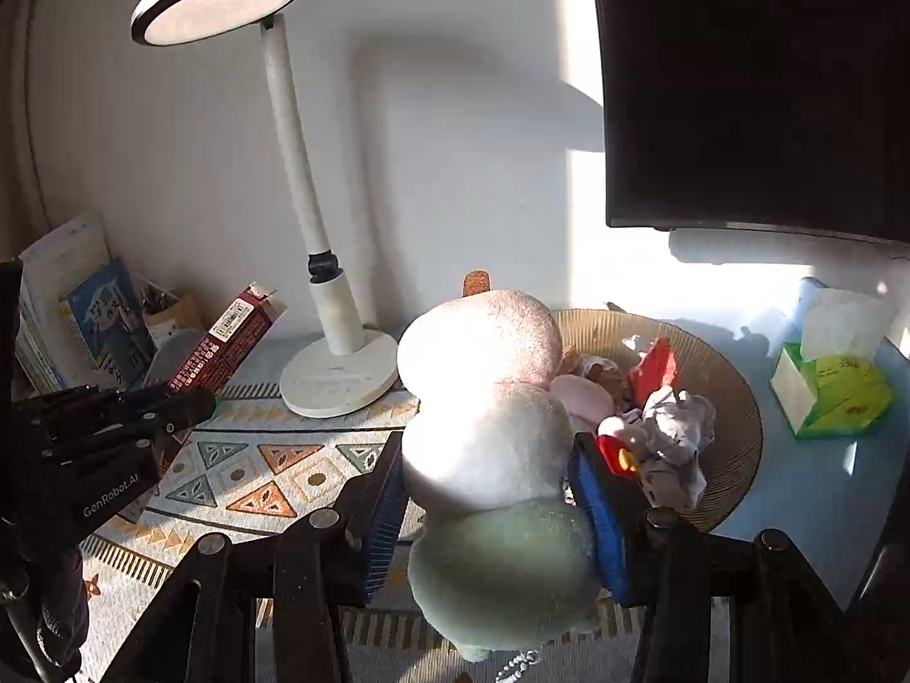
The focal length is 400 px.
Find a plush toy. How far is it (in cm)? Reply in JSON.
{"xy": [502, 573], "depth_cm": 8.3}
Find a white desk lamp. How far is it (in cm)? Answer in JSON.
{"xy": [346, 370], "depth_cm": 44.2}
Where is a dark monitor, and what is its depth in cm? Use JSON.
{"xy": [727, 77], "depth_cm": 26.0}
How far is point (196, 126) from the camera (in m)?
0.367
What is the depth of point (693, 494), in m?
0.234
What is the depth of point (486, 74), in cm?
36.4
